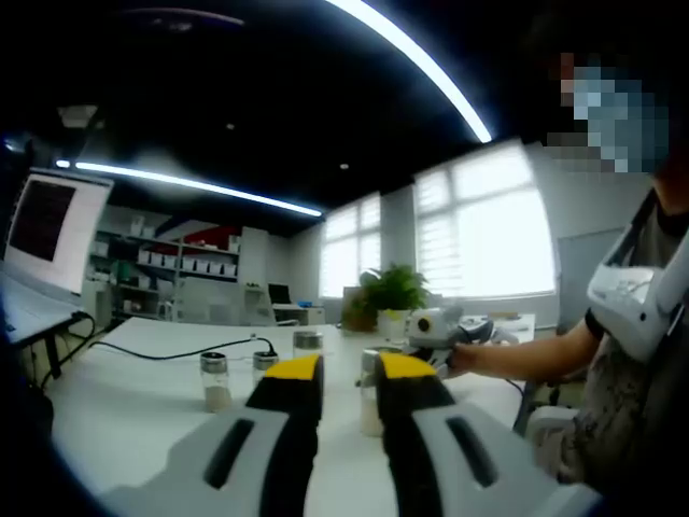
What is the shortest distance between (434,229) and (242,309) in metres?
2.397

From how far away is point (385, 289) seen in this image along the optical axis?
1.100m

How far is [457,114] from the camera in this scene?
79.86 inches

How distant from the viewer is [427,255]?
9.145 feet

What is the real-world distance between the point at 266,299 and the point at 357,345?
1441mm

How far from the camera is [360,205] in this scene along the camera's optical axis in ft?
13.318

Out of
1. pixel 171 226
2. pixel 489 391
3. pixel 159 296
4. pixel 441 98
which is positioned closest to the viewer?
pixel 489 391

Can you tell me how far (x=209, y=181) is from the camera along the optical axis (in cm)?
356.8

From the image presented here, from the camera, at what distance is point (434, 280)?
2.660 metres

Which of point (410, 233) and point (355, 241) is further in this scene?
point (355, 241)

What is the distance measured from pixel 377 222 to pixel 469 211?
1606mm

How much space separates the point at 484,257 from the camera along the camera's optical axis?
2.175m

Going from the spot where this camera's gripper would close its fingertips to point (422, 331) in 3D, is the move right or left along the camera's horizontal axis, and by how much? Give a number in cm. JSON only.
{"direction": "right", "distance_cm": 12.1}

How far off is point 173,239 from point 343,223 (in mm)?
3879

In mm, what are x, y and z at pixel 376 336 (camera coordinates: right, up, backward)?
(134, -394, -1050)

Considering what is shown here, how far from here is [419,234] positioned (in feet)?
9.663

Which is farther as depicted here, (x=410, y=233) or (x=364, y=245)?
(x=364, y=245)

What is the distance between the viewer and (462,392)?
13.23 inches

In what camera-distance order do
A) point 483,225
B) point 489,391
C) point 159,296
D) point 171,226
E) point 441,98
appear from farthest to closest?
point 171,226
point 159,296
point 483,225
point 441,98
point 489,391

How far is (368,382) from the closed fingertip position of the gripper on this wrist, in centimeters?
16.3

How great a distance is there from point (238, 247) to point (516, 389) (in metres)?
5.461

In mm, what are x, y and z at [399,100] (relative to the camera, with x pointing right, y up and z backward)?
(556, 1695, -1983)

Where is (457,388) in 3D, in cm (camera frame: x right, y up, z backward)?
(22.0, -26.9, -36.2)

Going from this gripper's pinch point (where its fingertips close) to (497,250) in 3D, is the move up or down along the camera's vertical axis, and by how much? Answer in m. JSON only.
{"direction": "up", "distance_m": 0.113}

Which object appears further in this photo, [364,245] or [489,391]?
[364,245]

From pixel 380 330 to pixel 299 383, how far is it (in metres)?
1.042

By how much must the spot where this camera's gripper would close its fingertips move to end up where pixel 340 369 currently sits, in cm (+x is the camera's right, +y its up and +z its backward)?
(-1.9, -24.5, -40.7)
